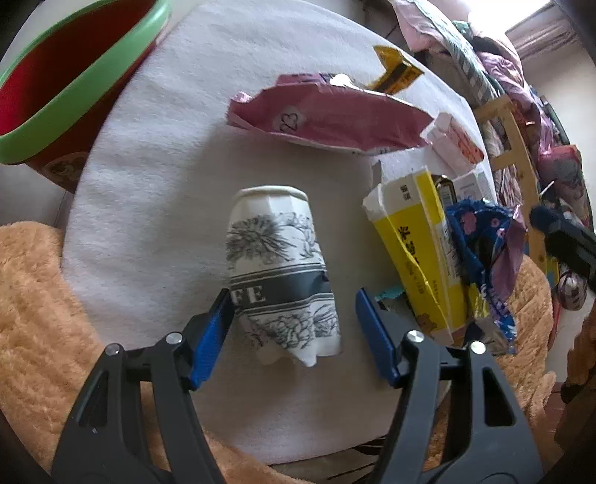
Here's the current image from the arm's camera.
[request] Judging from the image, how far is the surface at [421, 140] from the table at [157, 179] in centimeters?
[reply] 19.2cm.
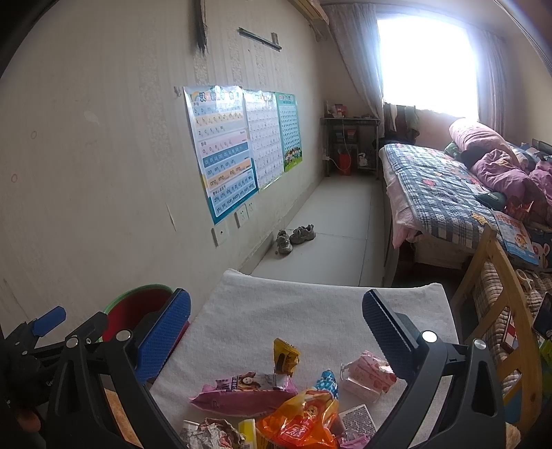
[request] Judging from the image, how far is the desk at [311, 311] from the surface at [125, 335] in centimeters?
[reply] 37.7cm.
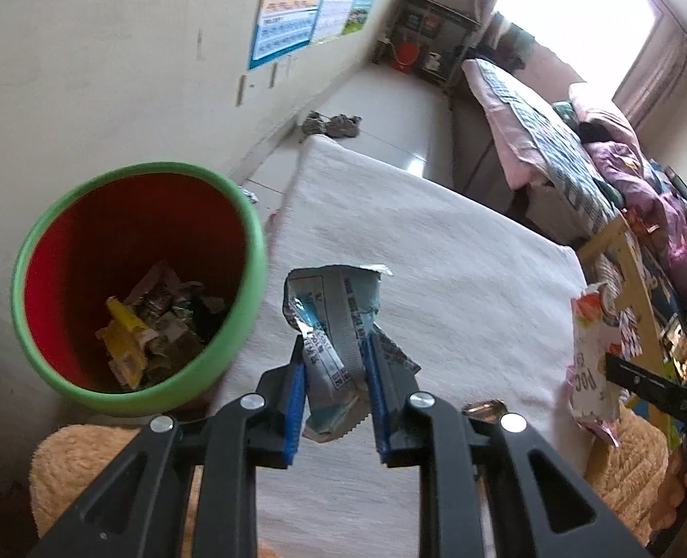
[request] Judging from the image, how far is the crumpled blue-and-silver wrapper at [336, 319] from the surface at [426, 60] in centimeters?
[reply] 273.7cm.
